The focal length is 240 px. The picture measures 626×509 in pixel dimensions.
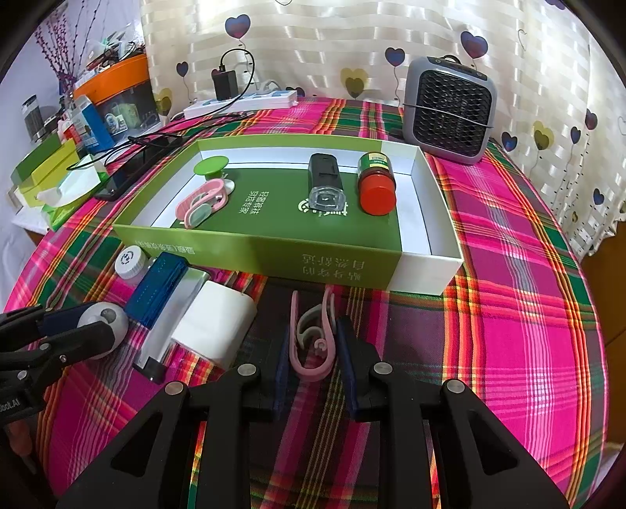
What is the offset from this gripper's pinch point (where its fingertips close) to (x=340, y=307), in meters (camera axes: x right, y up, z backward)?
(0.016, 0.011, -0.006)

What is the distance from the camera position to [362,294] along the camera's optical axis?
0.457 feet

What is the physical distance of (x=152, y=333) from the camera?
0.377ft

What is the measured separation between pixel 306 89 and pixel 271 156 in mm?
352

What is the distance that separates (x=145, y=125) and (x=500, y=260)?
72.3 cm

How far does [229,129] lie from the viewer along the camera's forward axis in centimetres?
32.8

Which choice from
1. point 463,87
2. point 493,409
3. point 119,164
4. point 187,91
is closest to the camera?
point 493,409

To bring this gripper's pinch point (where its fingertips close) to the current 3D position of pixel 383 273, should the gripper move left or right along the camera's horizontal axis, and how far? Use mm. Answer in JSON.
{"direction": "right", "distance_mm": 38}

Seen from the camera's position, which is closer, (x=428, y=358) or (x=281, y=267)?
(x=428, y=358)

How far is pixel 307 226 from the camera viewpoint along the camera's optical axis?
0.175m

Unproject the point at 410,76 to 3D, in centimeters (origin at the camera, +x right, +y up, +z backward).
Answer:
(11.7, 21.9, -20.3)

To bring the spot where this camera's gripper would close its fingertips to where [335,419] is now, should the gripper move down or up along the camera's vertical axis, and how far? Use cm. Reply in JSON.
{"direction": "down", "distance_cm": 3.8}

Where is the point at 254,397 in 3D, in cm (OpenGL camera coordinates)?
(-1.8, -4.3, -6.7)

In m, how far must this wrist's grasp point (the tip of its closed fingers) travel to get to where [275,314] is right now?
0.023

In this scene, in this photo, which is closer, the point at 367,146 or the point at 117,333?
the point at 117,333

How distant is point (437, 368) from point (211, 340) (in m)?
0.118

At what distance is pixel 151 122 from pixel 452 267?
2.258 feet

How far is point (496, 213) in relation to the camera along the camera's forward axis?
0.192 metres

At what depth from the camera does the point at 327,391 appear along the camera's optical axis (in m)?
0.106

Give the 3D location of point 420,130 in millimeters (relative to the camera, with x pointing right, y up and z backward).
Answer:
(132, 159, -238)

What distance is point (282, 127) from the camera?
306mm

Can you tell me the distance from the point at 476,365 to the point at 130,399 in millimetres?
203

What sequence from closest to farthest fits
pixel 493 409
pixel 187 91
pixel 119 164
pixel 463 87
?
pixel 493 409 → pixel 463 87 → pixel 119 164 → pixel 187 91

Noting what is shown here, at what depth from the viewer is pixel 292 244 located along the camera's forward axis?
0.120 m

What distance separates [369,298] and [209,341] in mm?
91

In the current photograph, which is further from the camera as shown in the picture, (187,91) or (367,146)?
(187,91)

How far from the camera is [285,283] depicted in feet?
0.477
